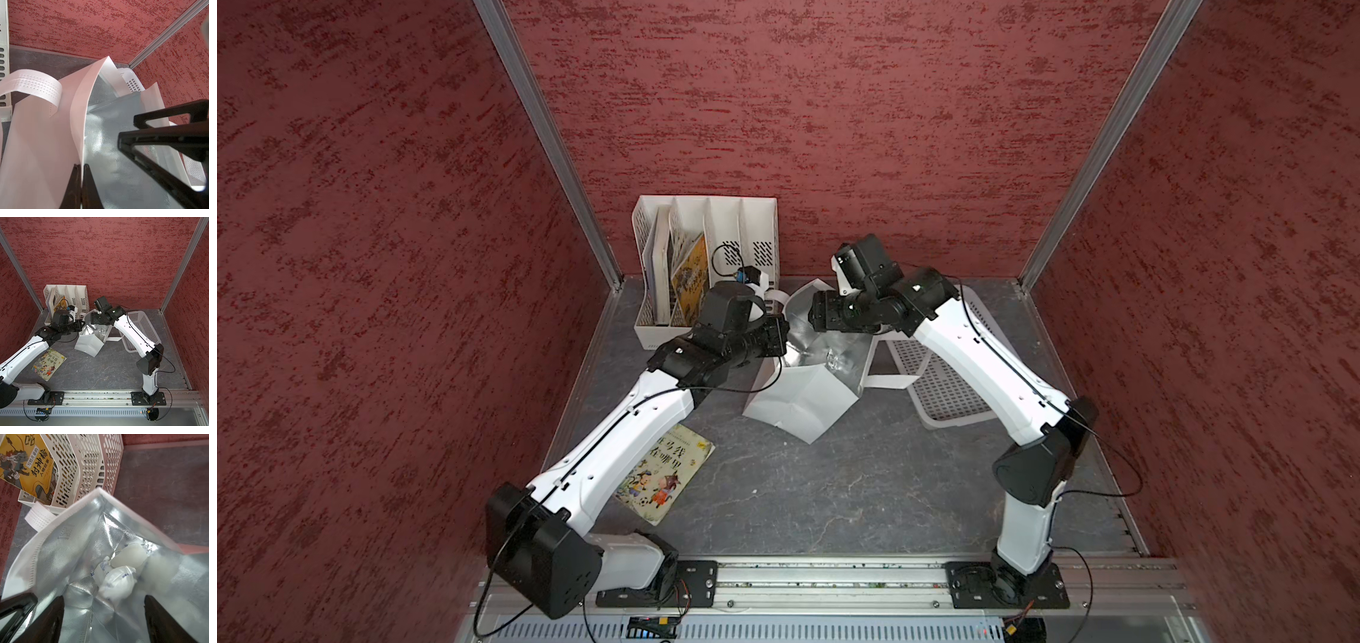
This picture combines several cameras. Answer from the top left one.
What's the distance to the flat white handle seen at (x=31, y=85) from the camera position?
Answer: ~3.5 in
Which is at a greater distance from the camera, point (x=59, y=52) or point (x=24, y=31)?
Answer: point (x=59, y=52)
Estimate the distance between the camera and point (x=126, y=21).
Answer: ~20.7 in
Of the two, point (x=27, y=32) and point (x=151, y=56), which one is farther back?
Answer: point (x=151, y=56)
Estimate how far from the lens point (x=57, y=24) is.
Answer: ~15.7 in
